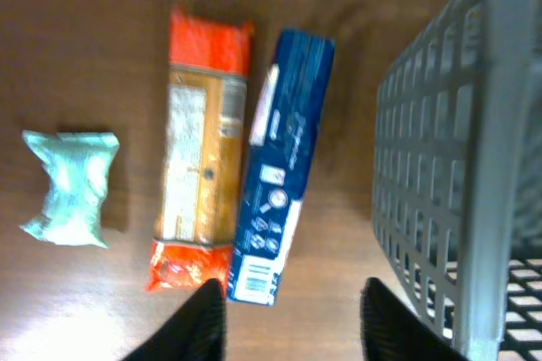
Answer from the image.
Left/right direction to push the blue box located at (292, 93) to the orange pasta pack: left.
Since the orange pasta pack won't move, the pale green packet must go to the right in the image to meet it.
